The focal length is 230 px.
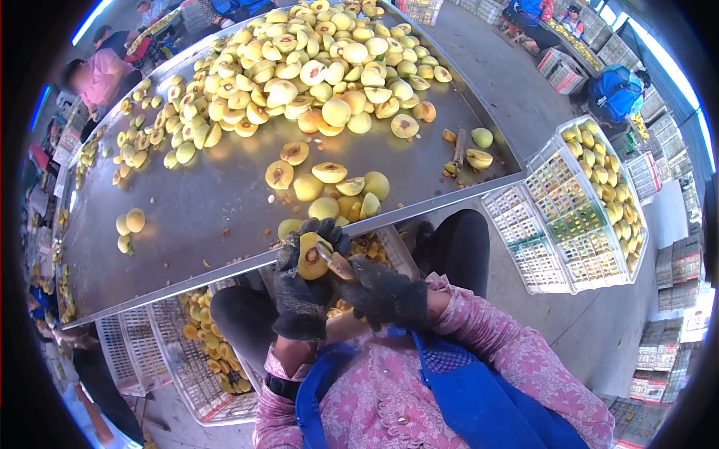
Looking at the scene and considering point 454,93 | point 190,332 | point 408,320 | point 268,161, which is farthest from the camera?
point 190,332

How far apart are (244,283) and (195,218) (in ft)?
1.214

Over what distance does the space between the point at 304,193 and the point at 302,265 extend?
7.18 inches

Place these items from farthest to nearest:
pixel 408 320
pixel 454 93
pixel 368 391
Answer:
pixel 454 93, pixel 408 320, pixel 368 391

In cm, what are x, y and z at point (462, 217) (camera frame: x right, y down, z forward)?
(17.6, -2.5, 41.5)

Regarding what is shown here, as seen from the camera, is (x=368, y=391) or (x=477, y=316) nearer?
(x=368, y=391)

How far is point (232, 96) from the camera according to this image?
1.332 feet

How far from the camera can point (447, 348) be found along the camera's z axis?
0.250m

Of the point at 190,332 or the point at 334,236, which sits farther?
the point at 190,332

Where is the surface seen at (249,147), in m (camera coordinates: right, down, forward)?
(-0.301, -0.209, 0.494)

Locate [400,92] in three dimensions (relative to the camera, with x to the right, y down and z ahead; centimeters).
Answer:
(7.3, -32.9, 47.4)

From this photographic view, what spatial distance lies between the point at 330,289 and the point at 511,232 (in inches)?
31.55

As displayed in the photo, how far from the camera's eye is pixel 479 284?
1.348ft

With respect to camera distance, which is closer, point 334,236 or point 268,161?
point 334,236

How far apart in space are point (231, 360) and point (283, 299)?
2.291ft

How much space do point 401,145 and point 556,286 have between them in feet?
2.514

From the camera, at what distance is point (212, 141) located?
0.434m

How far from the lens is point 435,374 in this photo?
20.2 cm

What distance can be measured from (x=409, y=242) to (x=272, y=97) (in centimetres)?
65.5

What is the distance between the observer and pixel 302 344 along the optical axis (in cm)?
27.0

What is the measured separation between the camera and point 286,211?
44.2 cm

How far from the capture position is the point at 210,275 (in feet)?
1.180

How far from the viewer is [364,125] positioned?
0.481 meters
